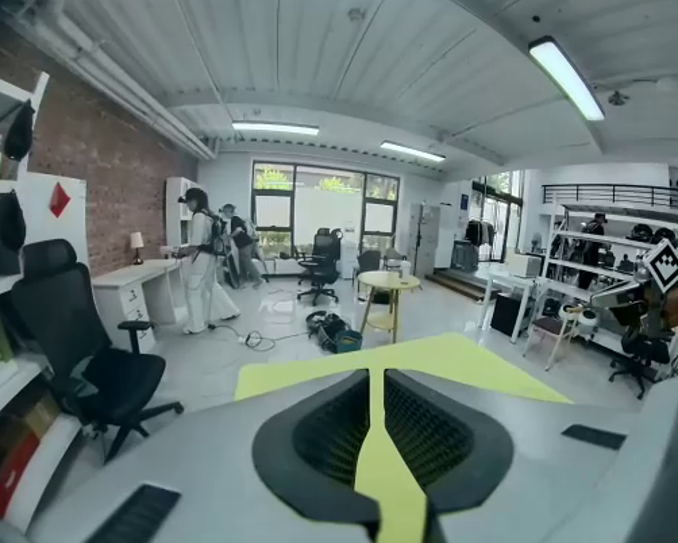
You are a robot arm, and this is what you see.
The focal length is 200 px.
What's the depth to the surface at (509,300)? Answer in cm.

272.0 centimeters

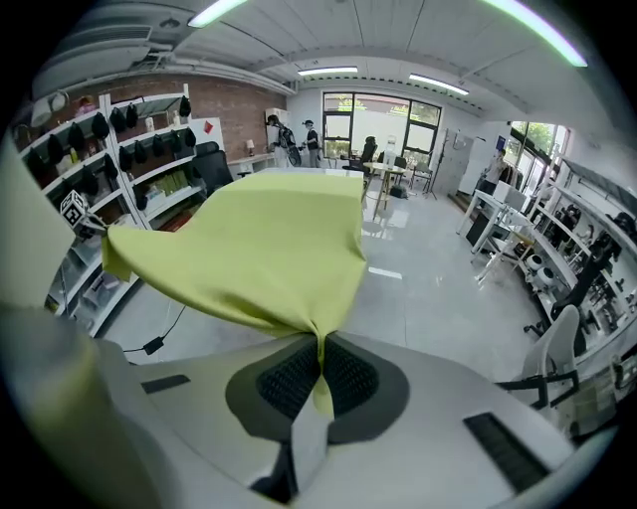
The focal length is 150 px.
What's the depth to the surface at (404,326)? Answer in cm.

137.1 centimeters

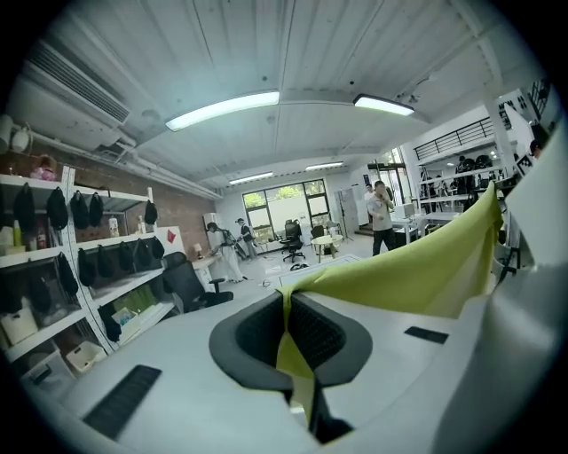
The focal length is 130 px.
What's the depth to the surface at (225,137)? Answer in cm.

281.8 centimeters

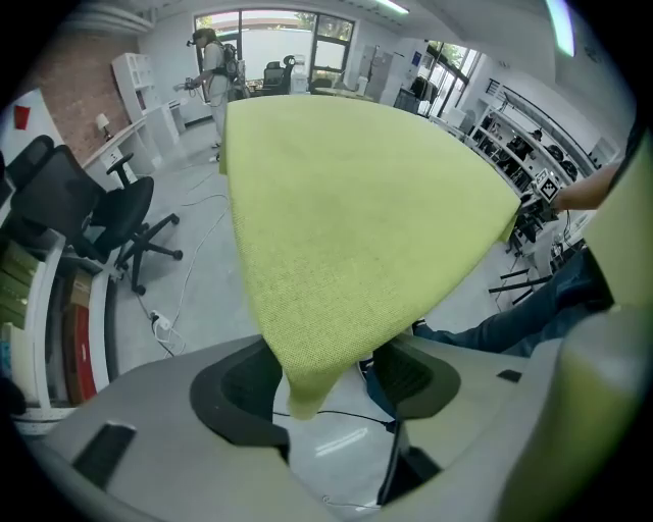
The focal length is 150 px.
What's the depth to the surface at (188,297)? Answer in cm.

104.6 centimeters

